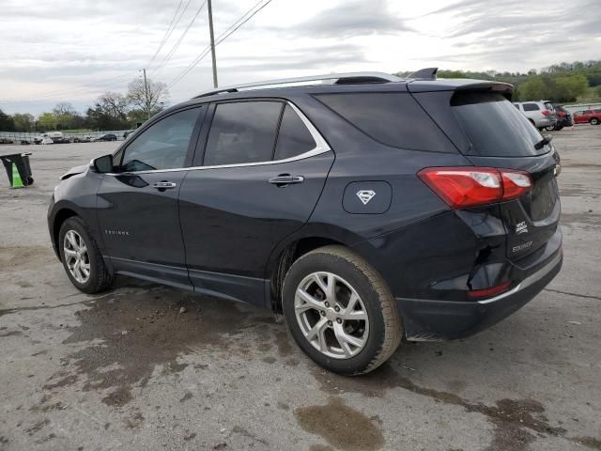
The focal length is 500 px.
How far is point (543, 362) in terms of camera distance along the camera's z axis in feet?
10.4

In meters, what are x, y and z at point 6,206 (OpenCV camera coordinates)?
(-6.11, -0.40, 10.35)

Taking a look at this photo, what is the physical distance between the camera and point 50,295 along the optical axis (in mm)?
4766

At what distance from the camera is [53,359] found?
11.3 feet

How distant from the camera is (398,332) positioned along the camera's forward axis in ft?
9.31

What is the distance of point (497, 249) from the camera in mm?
2551

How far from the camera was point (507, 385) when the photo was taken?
2.93 metres

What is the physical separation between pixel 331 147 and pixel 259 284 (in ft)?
3.43

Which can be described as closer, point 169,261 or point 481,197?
point 481,197

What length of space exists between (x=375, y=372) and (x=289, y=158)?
1.45 meters

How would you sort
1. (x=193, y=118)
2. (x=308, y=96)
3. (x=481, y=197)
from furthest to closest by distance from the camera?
1. (x=193, y=118)
2. (x=308, y=96)
3. (x=481, y=197)

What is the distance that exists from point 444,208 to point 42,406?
251 centimetres

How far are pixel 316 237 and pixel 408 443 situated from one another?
122 cm

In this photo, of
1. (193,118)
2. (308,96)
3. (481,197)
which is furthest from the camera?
(193,118)

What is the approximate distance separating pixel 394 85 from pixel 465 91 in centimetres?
40

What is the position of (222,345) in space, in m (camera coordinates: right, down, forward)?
(-0.56, 0.86, 3.59)

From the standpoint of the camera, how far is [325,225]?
2.87m

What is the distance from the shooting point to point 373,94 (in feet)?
9.68

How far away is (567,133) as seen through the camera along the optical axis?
29.5 metres

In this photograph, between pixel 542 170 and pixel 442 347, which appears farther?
pixel 442 347

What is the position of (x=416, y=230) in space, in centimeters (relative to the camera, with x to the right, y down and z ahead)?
(60, 3, 260)

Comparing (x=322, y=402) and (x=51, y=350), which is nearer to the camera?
(x=322, y=402)

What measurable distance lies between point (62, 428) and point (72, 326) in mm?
1487
